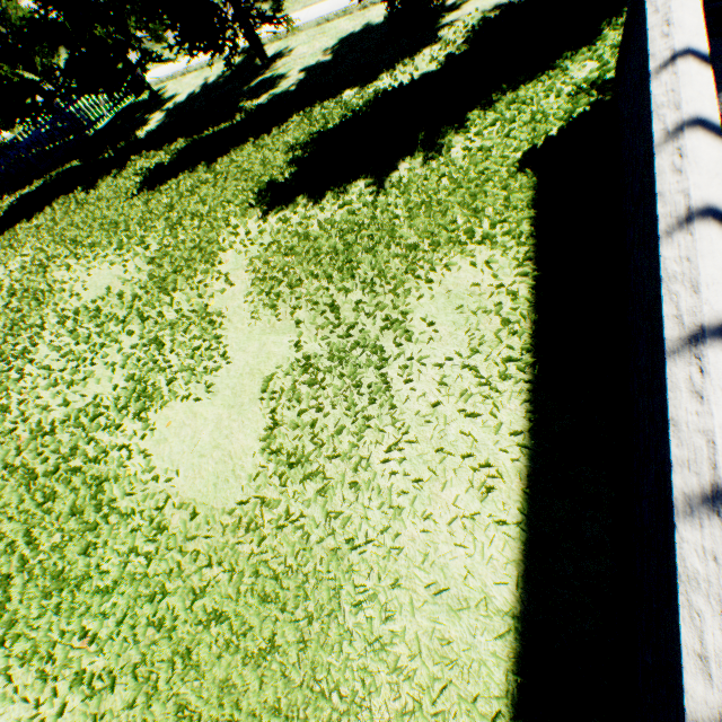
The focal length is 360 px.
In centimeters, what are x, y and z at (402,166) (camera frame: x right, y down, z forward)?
(65, -310, 574)

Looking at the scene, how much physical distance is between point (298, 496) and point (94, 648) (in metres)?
2.20

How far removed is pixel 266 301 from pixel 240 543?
9.81 feet

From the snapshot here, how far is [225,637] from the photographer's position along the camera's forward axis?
111 inches

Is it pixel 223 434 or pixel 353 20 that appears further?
pixel 353 20

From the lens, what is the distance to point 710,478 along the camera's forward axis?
61.9 inches

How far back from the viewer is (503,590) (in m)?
2.43

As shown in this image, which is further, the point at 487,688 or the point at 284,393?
the point at 284,393

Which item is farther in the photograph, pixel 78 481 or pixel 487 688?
pixel 78 481

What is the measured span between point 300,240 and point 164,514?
3930 mm

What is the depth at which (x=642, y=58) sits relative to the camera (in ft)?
10.6

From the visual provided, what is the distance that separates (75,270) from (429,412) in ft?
26.2

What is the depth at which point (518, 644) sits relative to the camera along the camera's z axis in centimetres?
228

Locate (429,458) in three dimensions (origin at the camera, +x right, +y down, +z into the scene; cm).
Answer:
(58, 82, 305)

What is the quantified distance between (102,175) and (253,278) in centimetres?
883

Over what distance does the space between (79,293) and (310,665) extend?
730 centimetres

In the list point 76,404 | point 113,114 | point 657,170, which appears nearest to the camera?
point 657,170

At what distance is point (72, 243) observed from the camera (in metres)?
8.06

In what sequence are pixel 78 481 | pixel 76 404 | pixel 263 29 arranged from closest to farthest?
pixel 78 481
pixel 76 404
pixel 263 29

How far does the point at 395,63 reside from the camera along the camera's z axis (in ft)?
28.8

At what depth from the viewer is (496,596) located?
7.98ft

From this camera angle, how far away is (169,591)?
3.20 meters

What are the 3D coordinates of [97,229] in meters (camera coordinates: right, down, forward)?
(-6.00, -2.99, 8.22)
